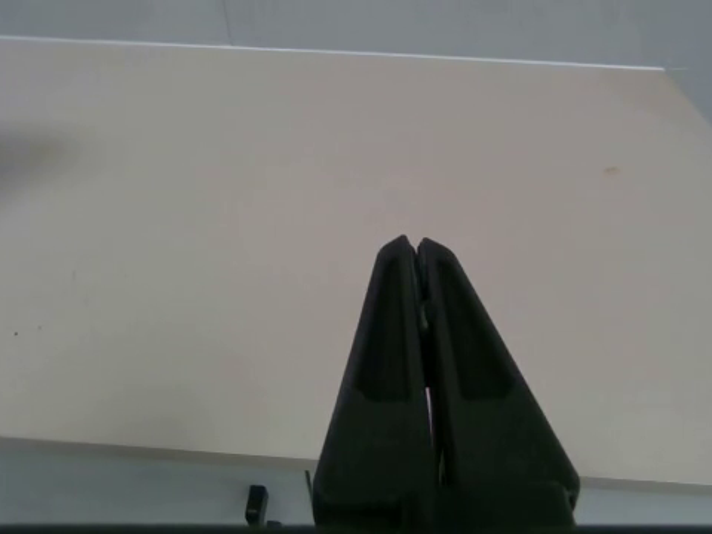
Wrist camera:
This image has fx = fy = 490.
Question: How far is the bare beige table near (282, 193) from me, looking through this camera in millimetres? A rough figure will do. Number only.
Answer: 452

Question: Given the point at (227, 257) and the point at (356, 24), return the one farther from the camera.
Answer: point at (356, 24)

Question: What distance separates the point at (651, 272) from the camera in millimetres? A rough figure will do. Number only.
Answer: 387

Question: Am I right that the point at (88, 31) is closer to the camera than the point at (508, 140), or not? (yes/no)
Answer: No

Question: Where along the depth axis is the point at (669, 435), counting from the camera in millimetres? A rough figure will do. Number only.
Answer: 293

Question: What's the depth of the point at (334, 337) in this frame in millimetres? A rough figure will do. Number only.
Answer: 347

